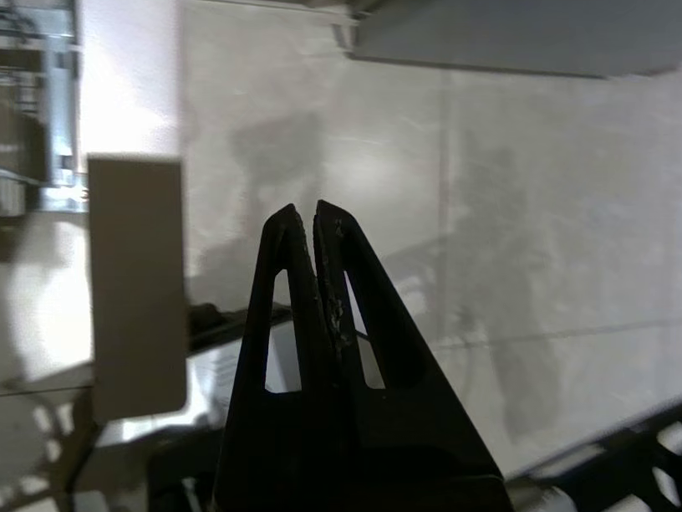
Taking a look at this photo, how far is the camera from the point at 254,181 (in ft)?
2.96

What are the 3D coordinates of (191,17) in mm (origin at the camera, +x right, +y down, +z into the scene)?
(-235, -373, 820)

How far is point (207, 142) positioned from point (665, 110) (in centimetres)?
94.6

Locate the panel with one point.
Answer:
[134, 281]

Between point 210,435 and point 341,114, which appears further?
point 341,114

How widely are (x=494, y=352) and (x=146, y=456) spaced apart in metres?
0.76

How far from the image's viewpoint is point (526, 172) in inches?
43.16

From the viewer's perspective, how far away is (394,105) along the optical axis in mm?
978

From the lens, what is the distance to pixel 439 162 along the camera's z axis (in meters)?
1.02

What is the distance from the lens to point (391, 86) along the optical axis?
0.97 m

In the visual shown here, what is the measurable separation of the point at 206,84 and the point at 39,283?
403 millimetres

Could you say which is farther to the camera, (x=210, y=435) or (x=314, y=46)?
(x=314, y=46)

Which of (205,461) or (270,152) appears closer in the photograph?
(205,461)

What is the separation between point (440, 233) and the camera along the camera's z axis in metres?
1.04

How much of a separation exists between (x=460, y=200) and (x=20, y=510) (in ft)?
2.99

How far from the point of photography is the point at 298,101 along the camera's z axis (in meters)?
0.91

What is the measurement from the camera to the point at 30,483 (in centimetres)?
76.4

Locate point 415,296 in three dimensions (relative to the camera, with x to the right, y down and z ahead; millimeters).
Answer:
(135, 77, 1046)
